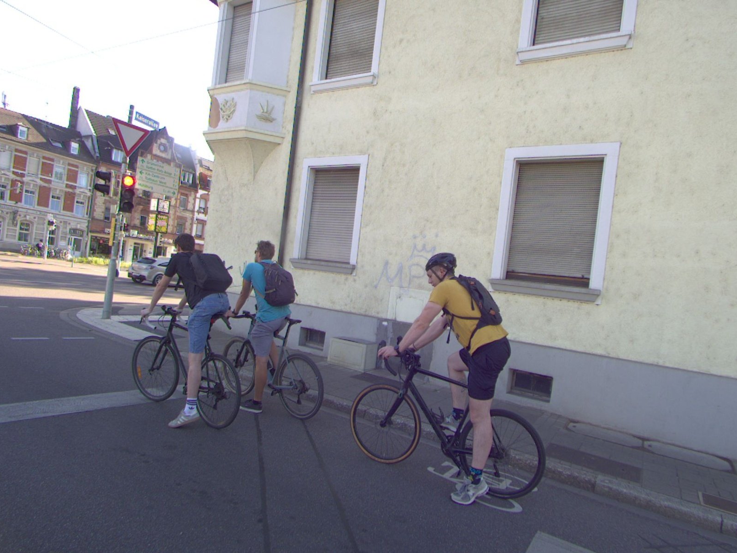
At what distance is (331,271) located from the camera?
834cm

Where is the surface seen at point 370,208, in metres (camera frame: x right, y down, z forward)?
(0.04, -1.16, 8.08)

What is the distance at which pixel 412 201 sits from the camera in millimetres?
7612

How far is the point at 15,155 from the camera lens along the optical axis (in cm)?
4931

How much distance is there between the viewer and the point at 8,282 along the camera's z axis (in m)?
15.6

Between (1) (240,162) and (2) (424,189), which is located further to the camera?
(1) (240,162)

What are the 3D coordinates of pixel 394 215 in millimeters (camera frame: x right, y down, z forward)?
(440, -1006, 7798)

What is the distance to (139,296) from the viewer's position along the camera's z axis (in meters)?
17.4

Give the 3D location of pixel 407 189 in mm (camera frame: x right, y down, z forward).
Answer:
(670, -1405, 7651)

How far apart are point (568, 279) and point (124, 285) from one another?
2031 cm

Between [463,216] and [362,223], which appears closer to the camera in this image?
[463,216]

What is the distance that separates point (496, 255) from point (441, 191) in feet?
4.52

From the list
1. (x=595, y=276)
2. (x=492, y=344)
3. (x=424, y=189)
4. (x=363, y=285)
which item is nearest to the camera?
(x=492, y=344)

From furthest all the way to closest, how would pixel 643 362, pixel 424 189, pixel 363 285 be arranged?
1. pixel 363 285
2. pixel 424 189
3. pixel 643 362

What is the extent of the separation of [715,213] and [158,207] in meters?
34.5

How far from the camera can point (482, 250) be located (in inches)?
273

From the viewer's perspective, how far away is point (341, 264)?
839 cm

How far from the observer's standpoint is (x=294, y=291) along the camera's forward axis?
504 cm

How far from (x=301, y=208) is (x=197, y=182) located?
64326 millimetres

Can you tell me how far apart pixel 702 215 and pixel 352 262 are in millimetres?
5165

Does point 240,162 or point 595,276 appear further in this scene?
point 240,162

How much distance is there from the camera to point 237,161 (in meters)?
9.91

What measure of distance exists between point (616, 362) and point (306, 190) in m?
6.09
